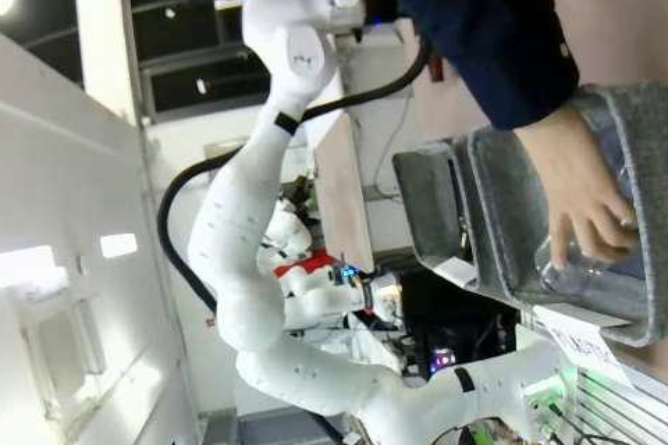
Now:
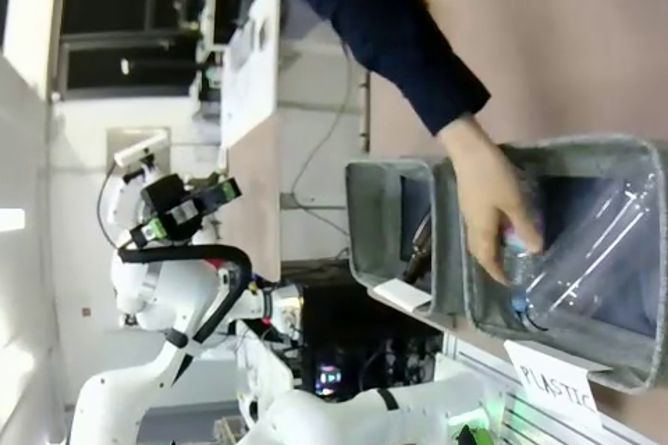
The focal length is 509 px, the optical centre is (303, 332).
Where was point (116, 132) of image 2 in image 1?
[212, 147]
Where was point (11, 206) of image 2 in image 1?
[121, 231]
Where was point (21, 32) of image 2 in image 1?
[99, 66]
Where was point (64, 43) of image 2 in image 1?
[144, 70]
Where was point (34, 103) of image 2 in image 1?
[125, 131]
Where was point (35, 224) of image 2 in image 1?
[148, 245]
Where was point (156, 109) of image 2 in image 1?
[247, 119]
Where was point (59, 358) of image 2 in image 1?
[187, 369]
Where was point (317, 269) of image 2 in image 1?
[412, 254]
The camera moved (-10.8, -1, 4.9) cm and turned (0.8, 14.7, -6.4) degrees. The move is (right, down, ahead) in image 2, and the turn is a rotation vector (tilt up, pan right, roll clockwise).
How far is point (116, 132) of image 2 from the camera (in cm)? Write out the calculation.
In image 1: (212, 147)
Lens distortion: too large to triangulate
Depth by eye ≈ 541.7 cm
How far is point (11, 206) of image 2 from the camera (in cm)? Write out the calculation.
In image 1: (121, 231)
Lens distortion: too large to triangulate
Depth by eye ≈ 388.0 cm
